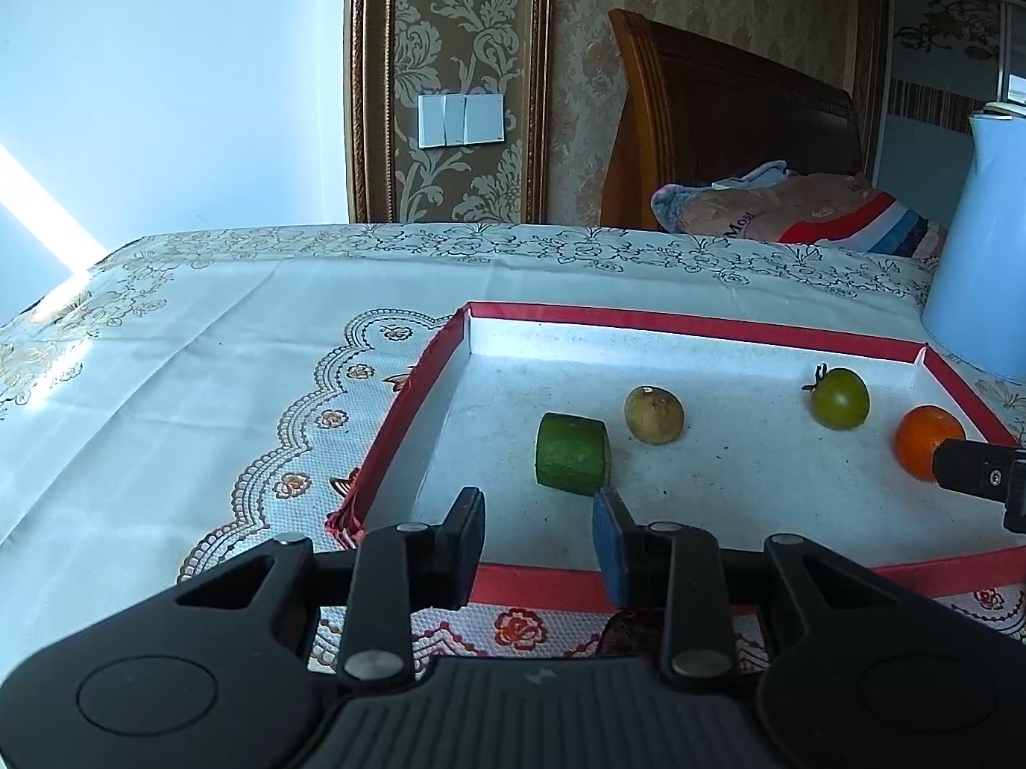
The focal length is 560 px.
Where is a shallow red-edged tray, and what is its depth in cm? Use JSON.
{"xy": [426, 386], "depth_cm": 26.8}
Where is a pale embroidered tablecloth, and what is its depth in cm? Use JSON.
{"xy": [173, 349], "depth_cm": 33.4}
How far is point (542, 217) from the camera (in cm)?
116.2
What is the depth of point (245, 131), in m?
0.69
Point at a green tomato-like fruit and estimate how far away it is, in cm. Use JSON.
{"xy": [840, 397], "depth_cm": 27.1}
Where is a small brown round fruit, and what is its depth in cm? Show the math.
Pixel: (654, 414)
Opposite edges: (654, 387), (654, 445)
Size in pixels = 445 - 387 = 58 px
Actual size ~ 2.8 cm
Depth = focal length * actual size / size in pixels = 560 * 2.8 / 58 = 27.0 cm
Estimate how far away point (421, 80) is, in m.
0.80
